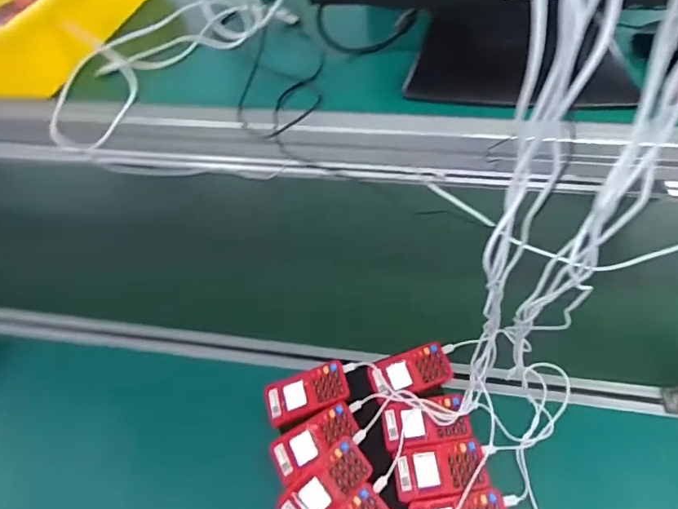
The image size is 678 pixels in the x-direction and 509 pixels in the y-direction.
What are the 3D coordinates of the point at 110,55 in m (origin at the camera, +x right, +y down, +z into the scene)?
(-0.212, -0.189, 0.430)

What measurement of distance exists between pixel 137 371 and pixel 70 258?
0.356m

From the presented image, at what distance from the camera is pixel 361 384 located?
74.5 cm

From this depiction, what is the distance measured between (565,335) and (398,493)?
15.76 inches

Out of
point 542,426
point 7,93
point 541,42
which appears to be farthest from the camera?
point 542,426

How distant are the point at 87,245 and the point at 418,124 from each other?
1229 millimetres

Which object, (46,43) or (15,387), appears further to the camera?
(15,387)

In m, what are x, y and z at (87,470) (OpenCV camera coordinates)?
(-0.606, 0.515, 1.255)

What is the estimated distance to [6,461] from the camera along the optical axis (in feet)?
3.264

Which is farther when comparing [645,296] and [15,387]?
[15,387]

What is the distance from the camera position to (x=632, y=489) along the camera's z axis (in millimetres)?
720

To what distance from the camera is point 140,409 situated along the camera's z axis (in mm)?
1341

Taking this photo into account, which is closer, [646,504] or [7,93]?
[7,93]

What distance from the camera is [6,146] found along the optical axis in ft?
3.429

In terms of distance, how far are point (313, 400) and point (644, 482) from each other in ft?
1.687

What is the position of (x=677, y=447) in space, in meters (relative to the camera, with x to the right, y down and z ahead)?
(0.507, 0.282, 0.692)

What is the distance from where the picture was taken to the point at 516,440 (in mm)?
659

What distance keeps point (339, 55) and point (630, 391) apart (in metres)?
0.652

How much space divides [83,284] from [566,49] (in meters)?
1.424

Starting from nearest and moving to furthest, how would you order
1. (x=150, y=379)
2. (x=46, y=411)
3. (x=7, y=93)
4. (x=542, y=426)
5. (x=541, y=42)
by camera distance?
(x=541, y=42) < (x=7, y=93) < (x=542, y=426) < (x=46, y=411) < (x=150, y=379)

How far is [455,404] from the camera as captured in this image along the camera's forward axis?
2.286 feet

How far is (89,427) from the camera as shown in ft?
3.941

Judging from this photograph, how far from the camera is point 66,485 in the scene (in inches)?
47.35
